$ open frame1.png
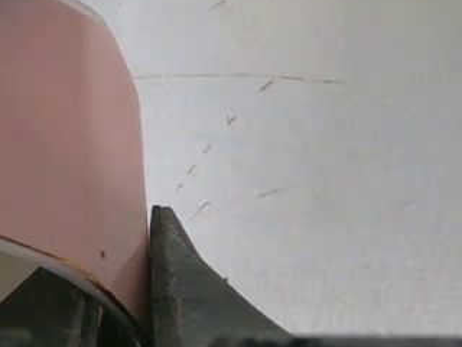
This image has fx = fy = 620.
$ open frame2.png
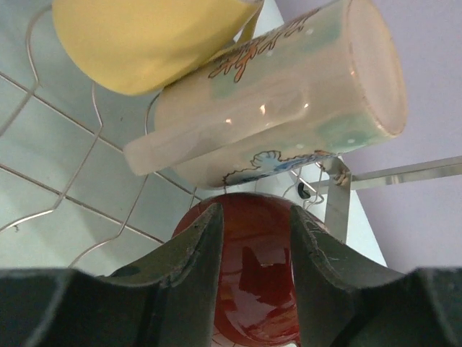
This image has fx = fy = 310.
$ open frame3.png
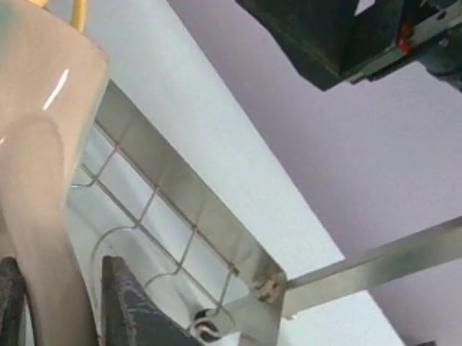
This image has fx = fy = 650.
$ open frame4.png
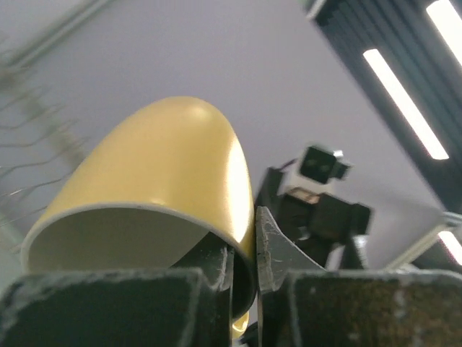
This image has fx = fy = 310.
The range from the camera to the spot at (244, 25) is 82.0 cm.
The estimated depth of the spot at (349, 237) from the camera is 29.9 cm.
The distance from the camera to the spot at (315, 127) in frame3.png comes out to 71.2 cm.
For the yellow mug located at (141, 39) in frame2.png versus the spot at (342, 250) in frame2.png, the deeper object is the yellow mug located at (141, 39) in frame2.png.
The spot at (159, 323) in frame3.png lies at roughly 10.0 cm from the camera.
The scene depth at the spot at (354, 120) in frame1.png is 25.7 cm.
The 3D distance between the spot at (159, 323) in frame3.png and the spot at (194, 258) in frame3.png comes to 39.1 cm.
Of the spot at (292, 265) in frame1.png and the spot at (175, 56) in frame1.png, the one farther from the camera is the spot at (292, 265) in frame1.png.
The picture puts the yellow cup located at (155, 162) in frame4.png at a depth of 10.3 cm.
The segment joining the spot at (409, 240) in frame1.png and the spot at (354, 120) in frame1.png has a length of 6.5 cm.
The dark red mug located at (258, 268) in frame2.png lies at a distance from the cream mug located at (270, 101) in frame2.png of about 7.6 cm.
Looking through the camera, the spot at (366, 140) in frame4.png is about 85.1 cm away.
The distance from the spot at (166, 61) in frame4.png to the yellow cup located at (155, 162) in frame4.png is 78.8 cm.
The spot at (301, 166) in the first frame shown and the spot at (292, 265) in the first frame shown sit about 4.9 cm from each other.
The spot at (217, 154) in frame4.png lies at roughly 12.3 cm from the camera.
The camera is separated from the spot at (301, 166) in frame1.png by 26.4 cm.
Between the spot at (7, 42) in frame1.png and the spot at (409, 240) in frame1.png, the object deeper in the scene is the spot at (409, 240) in frame1.png.
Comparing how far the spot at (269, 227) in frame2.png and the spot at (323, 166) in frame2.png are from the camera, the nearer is the spot at (269, 227) in frame2.png.
